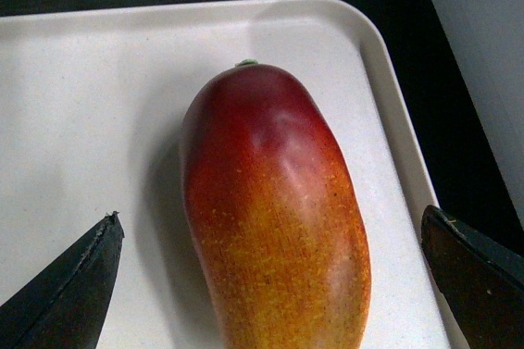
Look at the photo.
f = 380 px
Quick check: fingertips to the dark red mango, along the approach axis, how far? 0.8 cm.
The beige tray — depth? 17.0 cm.
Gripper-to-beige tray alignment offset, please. Left: 9.7 cm; up: 0.1 cm.
